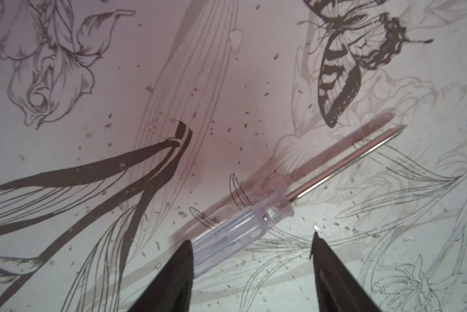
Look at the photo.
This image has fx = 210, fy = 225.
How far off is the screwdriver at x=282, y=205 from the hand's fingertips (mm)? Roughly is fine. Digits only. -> 35
